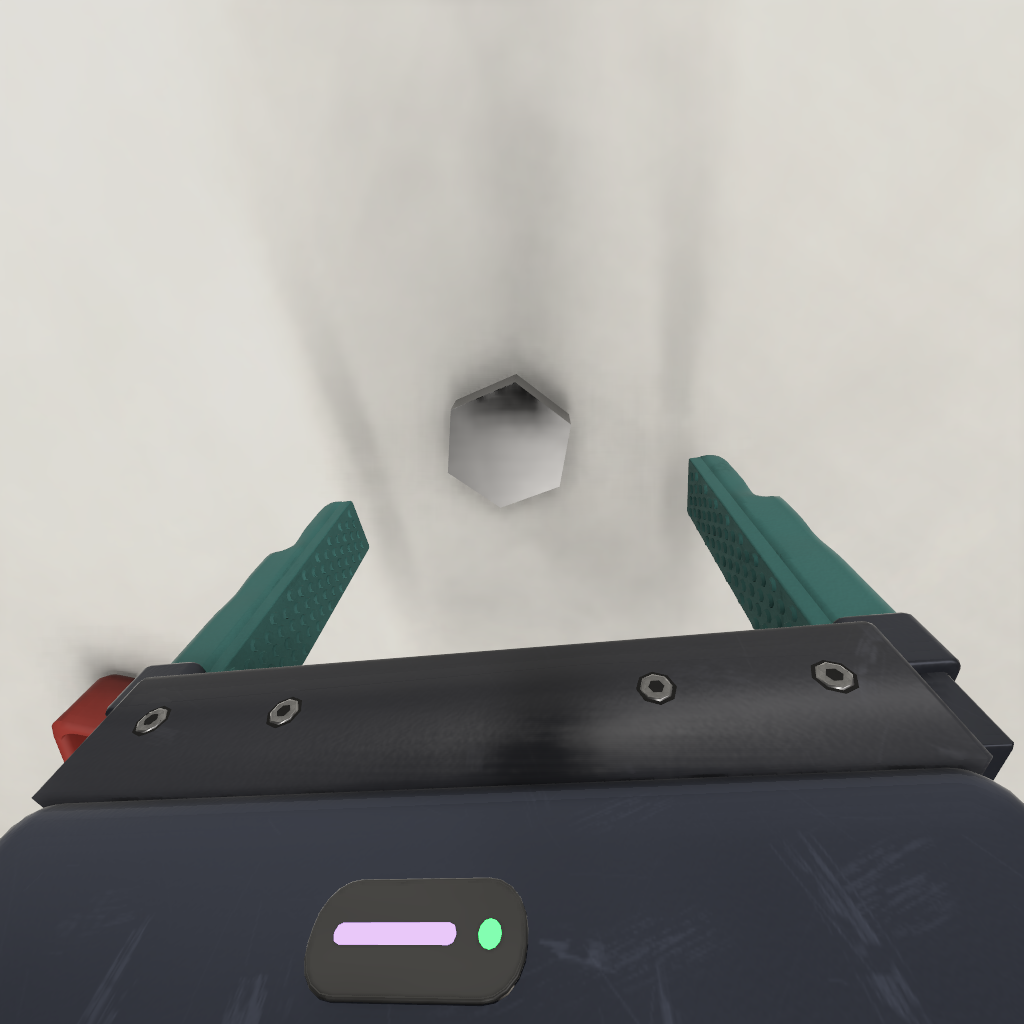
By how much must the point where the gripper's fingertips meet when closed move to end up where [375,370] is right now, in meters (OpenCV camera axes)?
(-0.052, -0.050, 0.015)

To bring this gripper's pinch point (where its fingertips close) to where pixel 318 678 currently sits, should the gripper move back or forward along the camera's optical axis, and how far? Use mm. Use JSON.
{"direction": "back", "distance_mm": 85}

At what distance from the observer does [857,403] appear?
165 mm

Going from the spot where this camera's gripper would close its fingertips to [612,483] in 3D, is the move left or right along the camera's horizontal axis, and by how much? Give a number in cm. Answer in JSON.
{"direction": "right", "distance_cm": 4.0}

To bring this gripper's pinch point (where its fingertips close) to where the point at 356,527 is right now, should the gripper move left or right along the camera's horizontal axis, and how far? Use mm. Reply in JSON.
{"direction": "left", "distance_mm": 55}

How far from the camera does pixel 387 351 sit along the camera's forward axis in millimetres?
164

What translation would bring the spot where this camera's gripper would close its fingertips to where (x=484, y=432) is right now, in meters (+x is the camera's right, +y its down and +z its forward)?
(-0.012, -0.027, 0.012)

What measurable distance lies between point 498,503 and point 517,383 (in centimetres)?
4.8

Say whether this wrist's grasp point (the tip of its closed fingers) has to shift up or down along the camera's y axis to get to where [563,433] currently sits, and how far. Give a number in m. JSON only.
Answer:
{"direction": "up", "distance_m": 0.026}

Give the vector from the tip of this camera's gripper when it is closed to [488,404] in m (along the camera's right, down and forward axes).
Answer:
(-0.010, -0.036, 0.007)

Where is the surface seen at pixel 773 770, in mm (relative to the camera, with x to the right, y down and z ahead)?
(27, 27, 47)

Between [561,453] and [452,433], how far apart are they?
41mm

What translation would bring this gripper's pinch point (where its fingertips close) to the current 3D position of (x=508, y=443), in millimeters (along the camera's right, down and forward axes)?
(-3, -23, 14)

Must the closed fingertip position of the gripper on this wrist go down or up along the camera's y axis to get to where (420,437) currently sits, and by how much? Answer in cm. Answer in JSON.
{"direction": "up", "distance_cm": 2.8}

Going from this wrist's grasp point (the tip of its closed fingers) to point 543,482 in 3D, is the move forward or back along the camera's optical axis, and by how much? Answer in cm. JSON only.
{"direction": "forward", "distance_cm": 2.1}

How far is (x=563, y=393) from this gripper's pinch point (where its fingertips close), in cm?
4.8

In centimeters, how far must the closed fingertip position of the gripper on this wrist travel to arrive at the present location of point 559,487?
4.0

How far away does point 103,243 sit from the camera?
15.1cm

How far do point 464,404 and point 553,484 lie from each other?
4.5cm

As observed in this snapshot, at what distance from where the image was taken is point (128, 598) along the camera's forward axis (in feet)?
0.759
